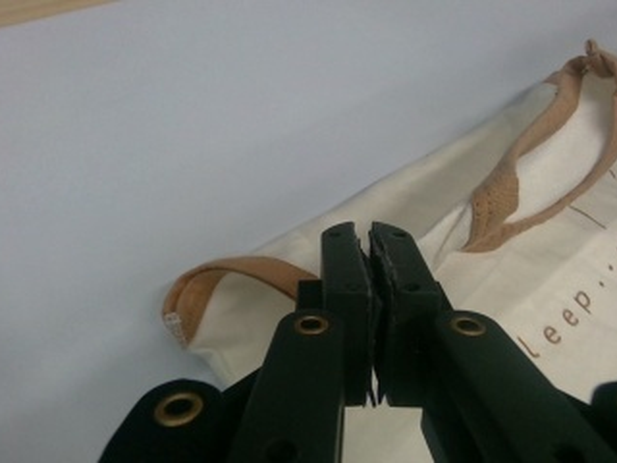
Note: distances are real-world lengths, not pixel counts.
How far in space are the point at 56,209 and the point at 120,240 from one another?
3.4 centimetres

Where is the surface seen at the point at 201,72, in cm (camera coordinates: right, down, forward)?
(-6.3, -9.4, 24.9)

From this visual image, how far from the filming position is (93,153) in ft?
0.694

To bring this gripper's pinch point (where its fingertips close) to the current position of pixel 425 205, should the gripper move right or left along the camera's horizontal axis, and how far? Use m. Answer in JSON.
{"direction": "right", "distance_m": 0.043}

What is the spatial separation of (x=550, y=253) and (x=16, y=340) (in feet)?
0.782

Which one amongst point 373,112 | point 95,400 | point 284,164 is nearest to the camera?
point 95,400

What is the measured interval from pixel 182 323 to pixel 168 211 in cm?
6.0

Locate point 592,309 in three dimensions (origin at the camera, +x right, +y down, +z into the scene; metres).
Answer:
(0.134, 0.037, 0.191)

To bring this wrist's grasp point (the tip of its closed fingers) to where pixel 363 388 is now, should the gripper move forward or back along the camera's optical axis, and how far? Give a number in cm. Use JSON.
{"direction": "back", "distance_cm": 3.4}

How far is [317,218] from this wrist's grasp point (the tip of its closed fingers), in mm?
90

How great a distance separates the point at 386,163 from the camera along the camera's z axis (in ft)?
0.738

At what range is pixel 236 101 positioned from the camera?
0.785 ft

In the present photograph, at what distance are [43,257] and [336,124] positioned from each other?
0.516ft

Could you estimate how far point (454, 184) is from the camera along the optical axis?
8.40 inches

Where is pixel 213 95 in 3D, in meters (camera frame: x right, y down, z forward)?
(-0.054, -0.077, 0.240)

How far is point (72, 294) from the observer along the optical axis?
6.88 inches

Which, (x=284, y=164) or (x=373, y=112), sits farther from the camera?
(x=373, y=112)

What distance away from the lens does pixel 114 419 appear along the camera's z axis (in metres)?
0.153

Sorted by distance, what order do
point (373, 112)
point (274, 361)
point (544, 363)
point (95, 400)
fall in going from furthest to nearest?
point (373, 112)
point (544, 363)
point (95, 400)
point (274, 361)

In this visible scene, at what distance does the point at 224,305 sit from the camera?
171 millimetres

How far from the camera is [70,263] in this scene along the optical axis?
0.181m

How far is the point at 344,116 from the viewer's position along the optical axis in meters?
0.240

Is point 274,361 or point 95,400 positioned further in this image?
point 95,400

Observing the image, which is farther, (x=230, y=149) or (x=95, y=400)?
(x=230, y=149)

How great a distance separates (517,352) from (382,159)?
0.172 m

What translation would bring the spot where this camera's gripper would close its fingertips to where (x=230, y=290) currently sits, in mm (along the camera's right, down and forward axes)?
(-46, 17, 61)

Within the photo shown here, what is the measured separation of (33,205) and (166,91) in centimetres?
9.2
